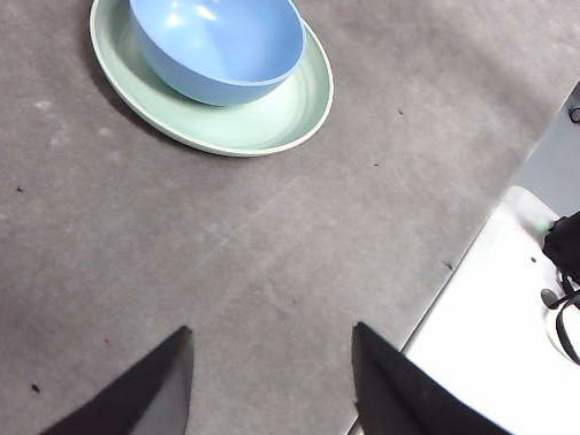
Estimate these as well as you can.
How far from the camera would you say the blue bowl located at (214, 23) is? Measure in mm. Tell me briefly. From the lens, the blue bowl located at (214, 23) is about 447 mm away.
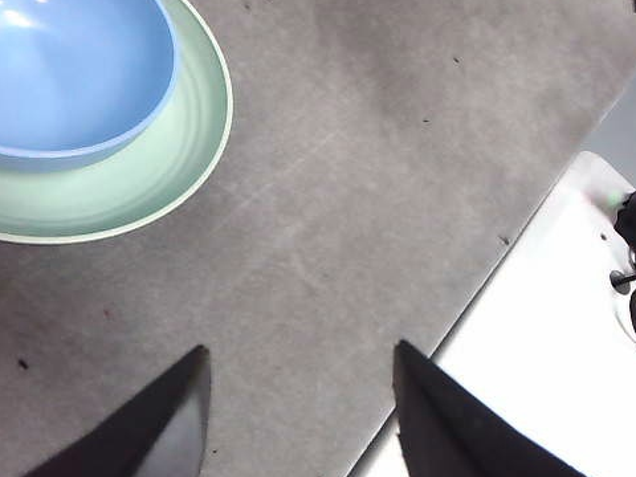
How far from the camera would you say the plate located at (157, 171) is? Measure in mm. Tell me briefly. From the lens, the plate located at (157, 171) is about 329 mm away.
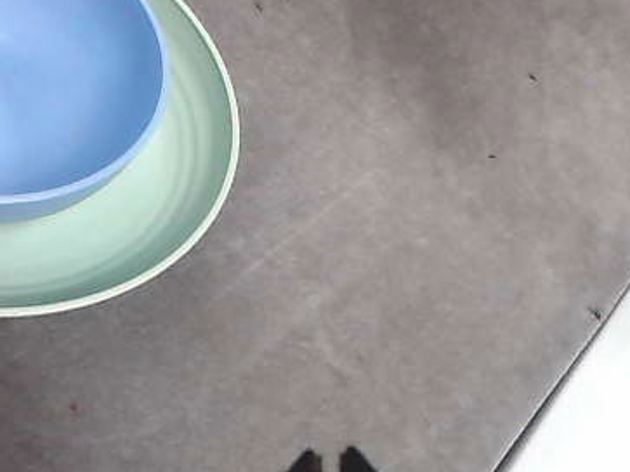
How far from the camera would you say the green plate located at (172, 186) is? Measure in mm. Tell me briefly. From the lens, the green plate located at (172, 186) is about 347 mm away.
